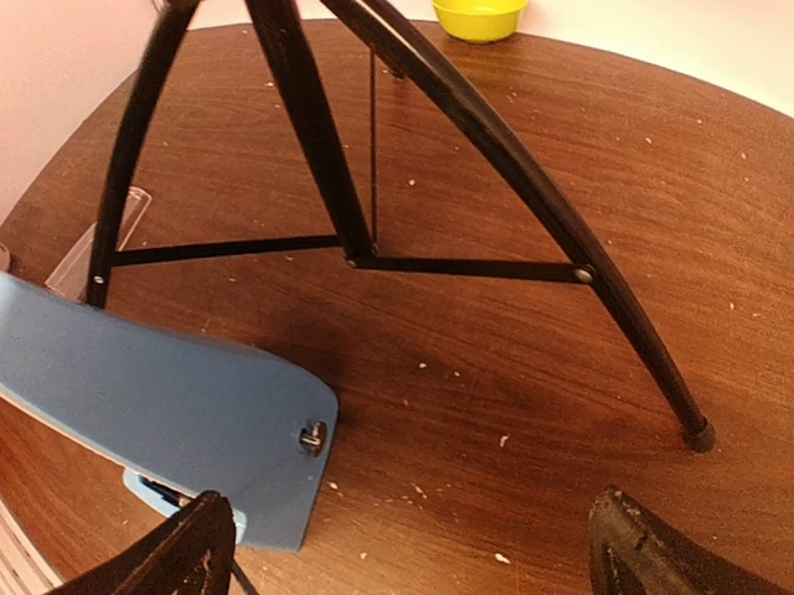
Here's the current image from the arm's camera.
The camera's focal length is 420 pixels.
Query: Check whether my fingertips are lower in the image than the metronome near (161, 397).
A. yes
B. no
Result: A
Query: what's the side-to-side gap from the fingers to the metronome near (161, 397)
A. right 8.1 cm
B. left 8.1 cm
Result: B
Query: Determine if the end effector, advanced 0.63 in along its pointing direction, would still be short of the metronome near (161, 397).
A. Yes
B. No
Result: A
